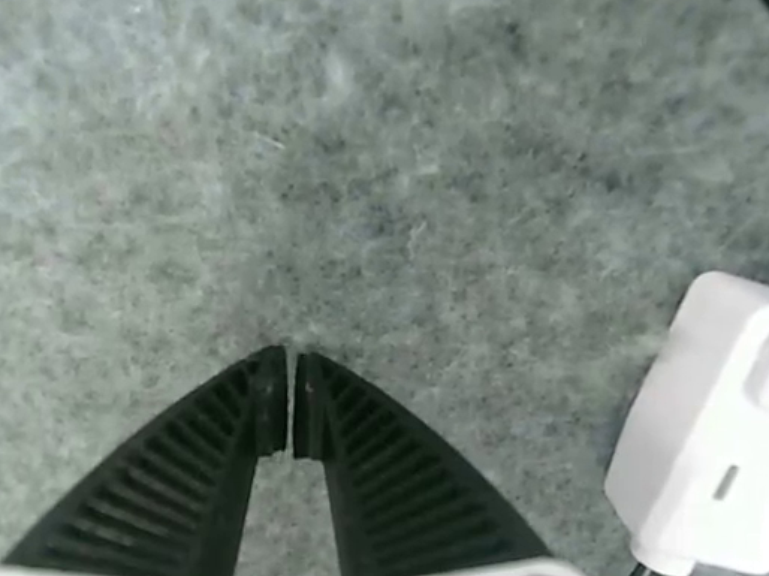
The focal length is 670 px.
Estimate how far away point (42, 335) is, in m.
0.123
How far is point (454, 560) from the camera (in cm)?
8.2
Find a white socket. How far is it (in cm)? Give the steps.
Pixel: (727, 443)
Endpoints: (706, 273), (706, 564)
Size in pixels = 564 − 273 = 291 px
Real size ≈ 5.2 cm
Depth = focal length × real size / size in pixels = 670 × 5.2 / 291 = 12.0 cm
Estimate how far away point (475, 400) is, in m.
0.130
